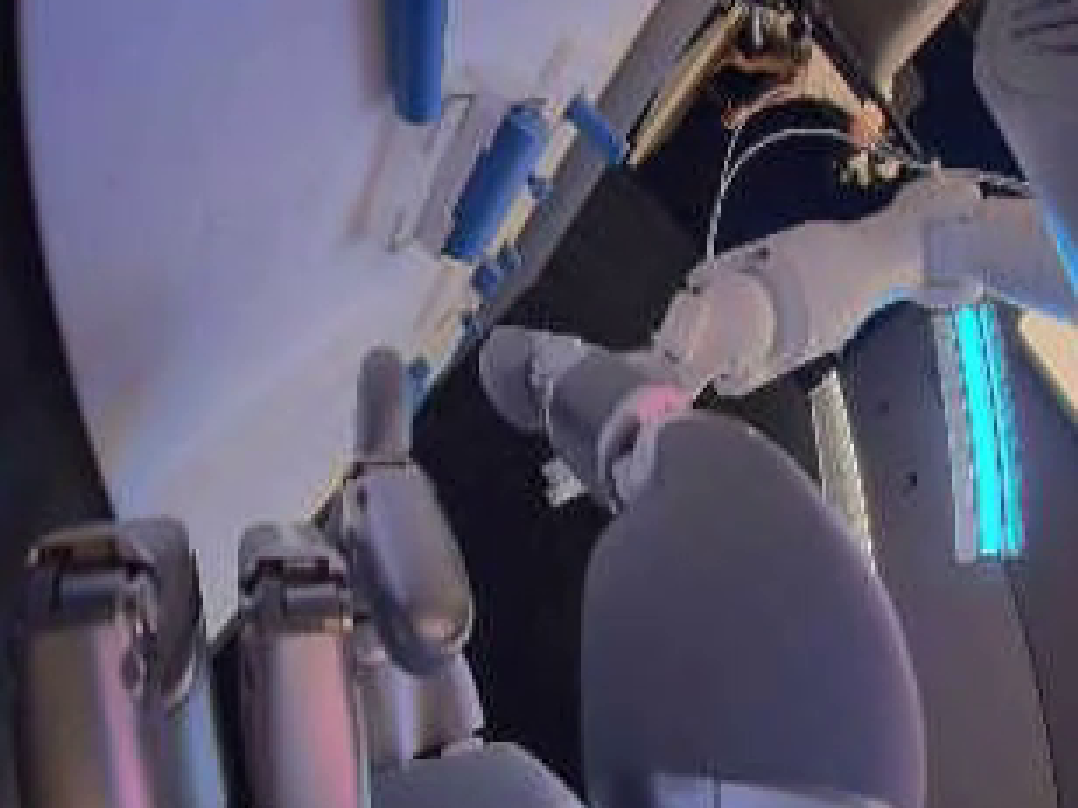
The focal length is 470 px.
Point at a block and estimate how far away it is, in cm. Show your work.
Location: (498, 180)
Edges: (459, 256), (532, 109)
Size in the image = √((532 − 459)² + (256 − 109)²) = 164 px
True size ≈ 6.0 cm
Depth = focal length × true size ÷ size in the image = 470 × 6.0 ÷ 164 = 17.2 cm
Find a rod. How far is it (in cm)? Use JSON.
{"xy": [418, 8], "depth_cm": 8.6}
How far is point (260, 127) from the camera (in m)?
0.088
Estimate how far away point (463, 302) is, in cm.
38.2
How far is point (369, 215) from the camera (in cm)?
15.9
